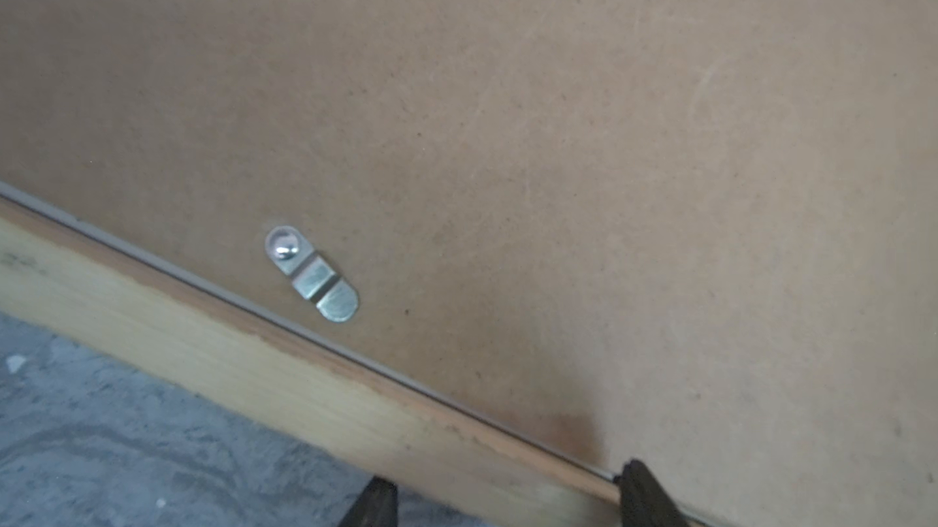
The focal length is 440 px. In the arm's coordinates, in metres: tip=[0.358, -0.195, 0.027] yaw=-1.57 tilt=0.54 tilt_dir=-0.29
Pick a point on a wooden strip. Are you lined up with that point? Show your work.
Wooden strip: at (543, 490)
Spot straight below the gripper: (503, 494)
Gap right in the picture ≈ 0.009 m
Gap up in the picture ≈ 0.001 m
Picture right, in the arm's axes = (cos(yaw), sin(yaw)) = (cos(-1.57), sin(-1.57)) = (0.001, -1.000)
Picture up, in the arm's axes = (-sin(yaw), cos(yaw)) = (1.000, 0.001)
Move = gap right × picture right + gap up × picture up = 0.009 × (0.001, -1.000) + 0.001 × (1.000, 0.001) = (0.001, -0.009) m
Goal = tip + move = (0.358, -0.195) + (0.001, -0.009) = (0.359, -0.204) m
Length of the move = √(0.001² + (-0.009)²) = 0.009 m
Lined up (within 0.02 m)? 0.009 < 0.02, so yes
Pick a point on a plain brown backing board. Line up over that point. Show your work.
Plain brown backing board: at (696, 119)
Spot straight below the gripper: (503, 494)
Gap right in the picture ≈ 0.051 m
Gap up in the picture ≈ 0.080 m
Picture right, in the arm's axes = (cos(yaw), sin(yaw)) = (cos(-1.57), sin(-1.57)) = (0.001, -1.000)
Picture up, in the arm's axes = (-sin(yaw), cos(yaw)) = (1.000, 0.001)
Move = gap right × picture right + gap up × picture up = 0.051 × (0.001, -1.000) + 0.080 × (1.000, 0.001) = (0.080, -0.051) m
Goal = tip + move = (0.358, -0.195) + (0.080, -0.051) = (0.438, -0.246) m
Length of the move = √(0.080² + (-0.051)²) = 0.095 m
Already lined up (within 0.02 m)? 0.095 ≥ 0.02, so no
